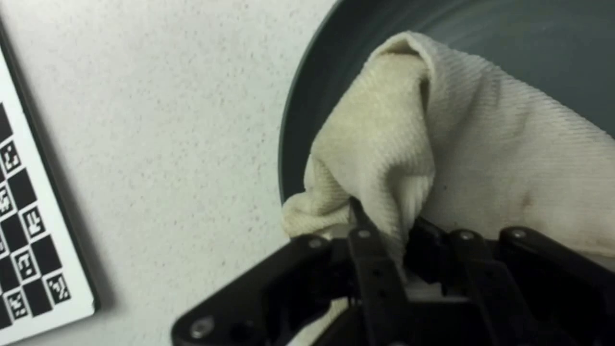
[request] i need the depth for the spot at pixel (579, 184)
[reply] 17.2 cm.
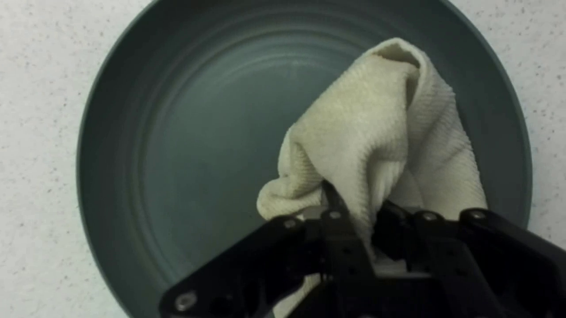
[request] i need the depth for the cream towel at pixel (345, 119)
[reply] 15.4 cm.
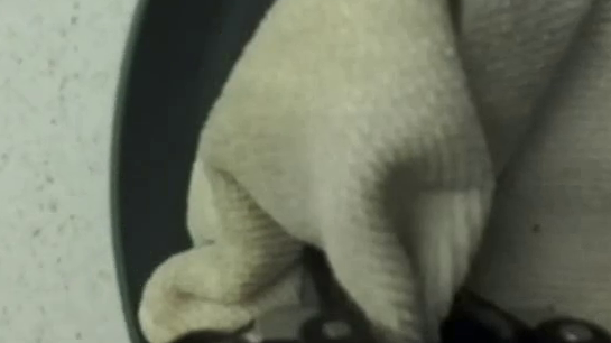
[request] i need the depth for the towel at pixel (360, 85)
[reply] 14.3 cm.
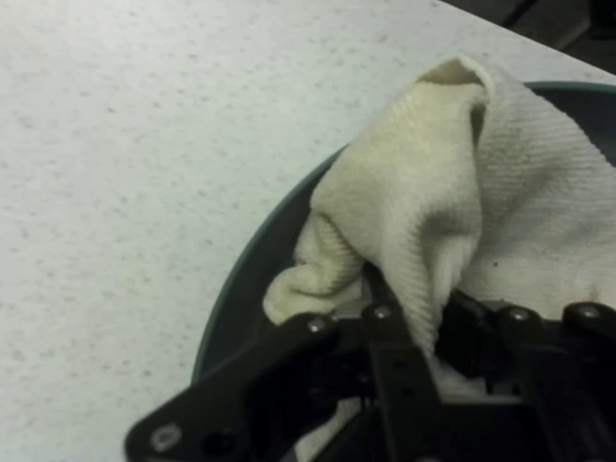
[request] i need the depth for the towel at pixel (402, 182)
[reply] 14.8 cm.
